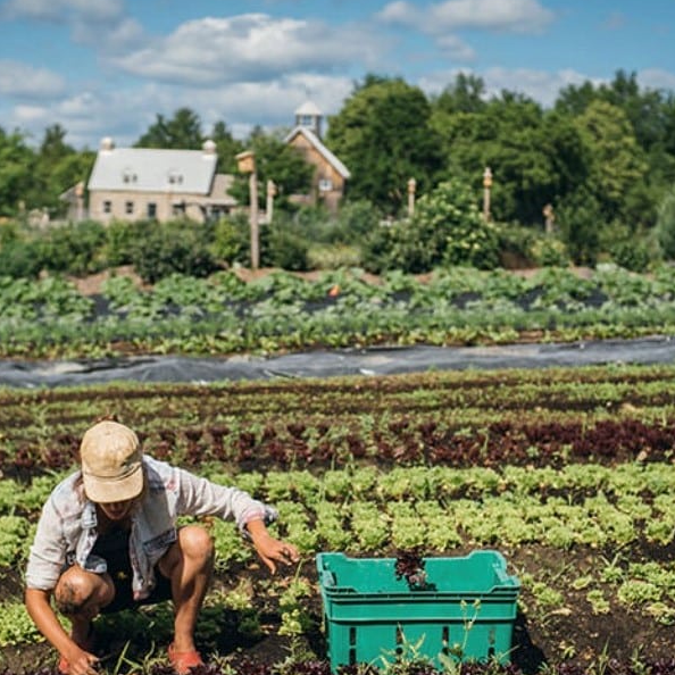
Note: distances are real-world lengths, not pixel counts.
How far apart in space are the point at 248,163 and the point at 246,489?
17819mm

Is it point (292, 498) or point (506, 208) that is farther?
point (506, 208)

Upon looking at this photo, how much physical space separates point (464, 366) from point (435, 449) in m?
6.12

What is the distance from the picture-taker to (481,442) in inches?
408

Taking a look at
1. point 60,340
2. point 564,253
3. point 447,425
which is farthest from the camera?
point 564,253

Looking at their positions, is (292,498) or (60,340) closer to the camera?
(292,498)

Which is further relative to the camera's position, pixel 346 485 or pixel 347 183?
pixel 347 183

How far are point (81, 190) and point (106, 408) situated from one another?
5689cm

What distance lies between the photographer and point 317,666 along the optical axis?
5529 millimetres

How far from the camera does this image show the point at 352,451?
10.1 meters

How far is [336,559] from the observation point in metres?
5.98

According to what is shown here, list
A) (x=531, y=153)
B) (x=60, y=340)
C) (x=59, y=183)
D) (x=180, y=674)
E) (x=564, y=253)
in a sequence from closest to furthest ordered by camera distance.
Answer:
(x=180, y=674), (x=60, y=340), (x=564, y=253), (x=531, y=153), (x=59, y=183)

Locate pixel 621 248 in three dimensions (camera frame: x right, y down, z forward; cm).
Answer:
(727, -229, 3176)

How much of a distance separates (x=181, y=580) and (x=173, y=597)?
0.15 metres

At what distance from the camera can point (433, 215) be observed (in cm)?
2814

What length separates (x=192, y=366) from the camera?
1611 cm

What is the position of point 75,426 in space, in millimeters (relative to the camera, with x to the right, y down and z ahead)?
(-2501, 852, 11861)

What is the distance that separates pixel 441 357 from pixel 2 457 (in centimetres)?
790

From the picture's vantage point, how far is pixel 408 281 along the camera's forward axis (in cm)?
2378

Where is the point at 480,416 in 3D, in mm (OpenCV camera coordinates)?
(1354, 750, 11756)

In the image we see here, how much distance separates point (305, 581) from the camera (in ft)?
23.1

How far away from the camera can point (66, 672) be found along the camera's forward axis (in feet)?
18.0

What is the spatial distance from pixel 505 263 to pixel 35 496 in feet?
75.5
